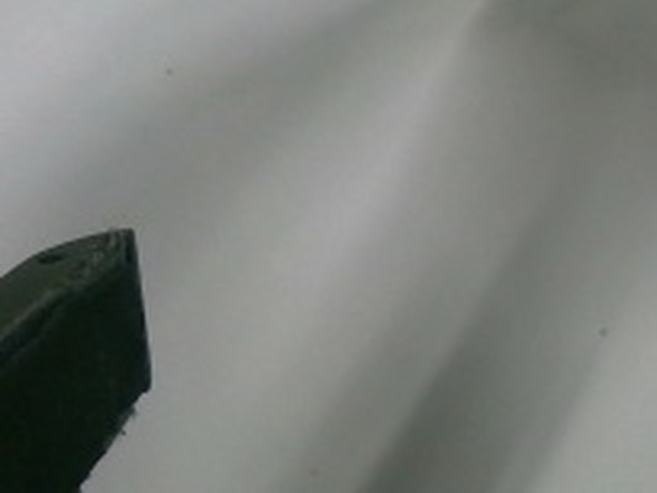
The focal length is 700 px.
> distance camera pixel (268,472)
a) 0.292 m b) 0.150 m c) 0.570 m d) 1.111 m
b
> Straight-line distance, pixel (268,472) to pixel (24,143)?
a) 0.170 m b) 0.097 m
b
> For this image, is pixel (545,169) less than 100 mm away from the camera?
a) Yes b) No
b
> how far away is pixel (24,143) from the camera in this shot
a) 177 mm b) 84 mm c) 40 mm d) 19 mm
a
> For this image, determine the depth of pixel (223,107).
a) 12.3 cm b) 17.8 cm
b
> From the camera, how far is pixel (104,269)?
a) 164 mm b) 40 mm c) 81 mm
c
